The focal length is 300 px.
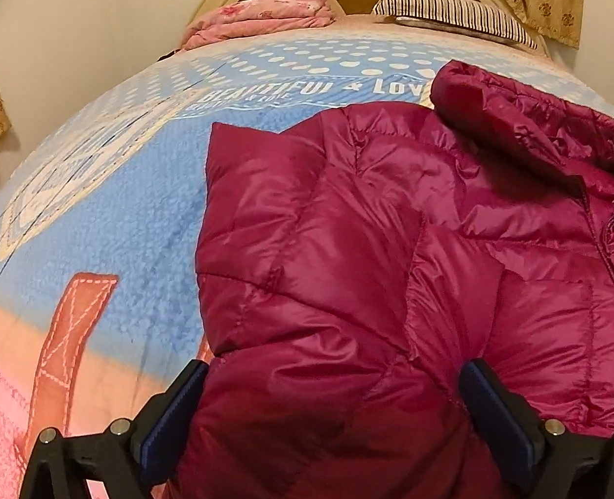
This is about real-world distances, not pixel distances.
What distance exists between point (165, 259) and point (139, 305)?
0.03 metres

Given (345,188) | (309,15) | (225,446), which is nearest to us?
(225,446)

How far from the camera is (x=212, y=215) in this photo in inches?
3.95

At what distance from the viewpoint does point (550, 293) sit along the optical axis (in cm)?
9.0

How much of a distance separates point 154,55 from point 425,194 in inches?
78.91

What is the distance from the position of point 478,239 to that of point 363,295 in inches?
2.84

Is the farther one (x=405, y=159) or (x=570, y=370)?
(x=405, y=159)

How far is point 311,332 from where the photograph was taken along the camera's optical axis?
75 millimetres

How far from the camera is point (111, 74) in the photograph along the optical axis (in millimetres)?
1361

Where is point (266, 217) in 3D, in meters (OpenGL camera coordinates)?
(-0.013, 0.010, -0.093)

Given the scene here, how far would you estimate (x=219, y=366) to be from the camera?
0.08 metres

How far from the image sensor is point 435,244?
107mm

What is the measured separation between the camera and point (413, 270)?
0.10m

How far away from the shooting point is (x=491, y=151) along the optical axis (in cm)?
14.3

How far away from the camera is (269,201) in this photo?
3.78 inches

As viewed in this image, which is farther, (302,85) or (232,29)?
(232,29)

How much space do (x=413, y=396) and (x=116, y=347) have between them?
0.444ft

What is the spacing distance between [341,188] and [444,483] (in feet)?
0.32

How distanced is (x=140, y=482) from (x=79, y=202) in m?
0.27

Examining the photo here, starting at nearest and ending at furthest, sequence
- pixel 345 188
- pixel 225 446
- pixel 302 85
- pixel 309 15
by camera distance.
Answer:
pixel 225 446 < pixel 345 188 < pixel 302 85 < pixel 309 15

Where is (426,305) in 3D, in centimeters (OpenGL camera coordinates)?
(3.8, -1.8, -9.1)

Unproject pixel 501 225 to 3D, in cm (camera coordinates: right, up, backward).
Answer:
(9.0, 1.3, -12.0)

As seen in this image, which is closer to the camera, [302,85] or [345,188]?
[345,188]
